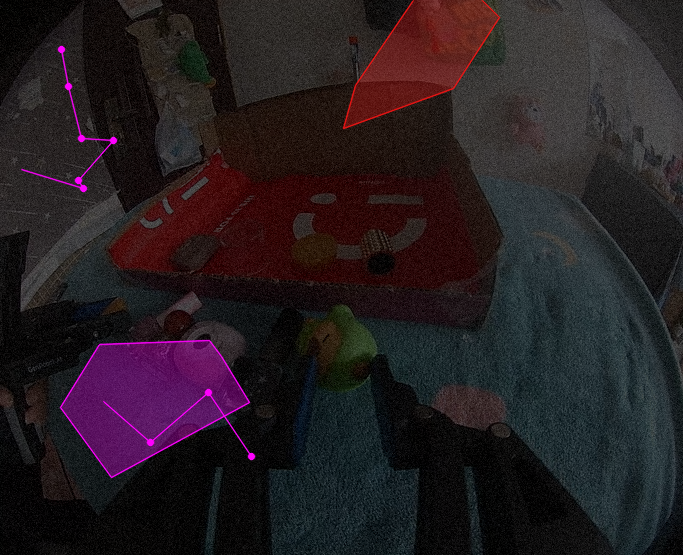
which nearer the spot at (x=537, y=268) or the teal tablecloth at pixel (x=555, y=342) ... the teal tablecloth at pixel (x=555, y=342)
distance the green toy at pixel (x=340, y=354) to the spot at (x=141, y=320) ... 17.9 cm
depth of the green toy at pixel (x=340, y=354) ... 11.8 cm
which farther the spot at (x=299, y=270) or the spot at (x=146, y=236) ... the spot at (x=146, y=236)
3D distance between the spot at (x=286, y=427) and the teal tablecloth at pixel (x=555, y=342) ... 17.8 cm
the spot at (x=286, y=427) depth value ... 7.4 cm
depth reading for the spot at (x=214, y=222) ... 31.0 cm
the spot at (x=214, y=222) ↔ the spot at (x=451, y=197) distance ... 29.2 cm
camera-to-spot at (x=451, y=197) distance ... 23.8 cm
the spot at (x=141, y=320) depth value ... 17.5 cm
